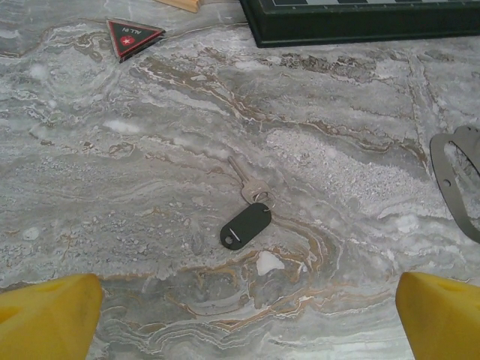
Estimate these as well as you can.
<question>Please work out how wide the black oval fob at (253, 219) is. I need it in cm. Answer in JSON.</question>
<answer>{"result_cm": 2.2}</answer>
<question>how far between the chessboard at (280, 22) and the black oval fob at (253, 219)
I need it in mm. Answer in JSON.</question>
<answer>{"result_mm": 231}</answer>
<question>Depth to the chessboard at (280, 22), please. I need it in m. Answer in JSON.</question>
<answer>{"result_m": 0.331}</answer>
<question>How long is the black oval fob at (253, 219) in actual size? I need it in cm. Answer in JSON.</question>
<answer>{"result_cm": 4.8}</answer>
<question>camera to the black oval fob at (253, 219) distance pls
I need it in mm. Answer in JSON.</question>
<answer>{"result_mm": 241}</answer>
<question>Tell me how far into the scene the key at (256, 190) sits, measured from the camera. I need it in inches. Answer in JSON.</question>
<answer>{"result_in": 10.1}</answer>
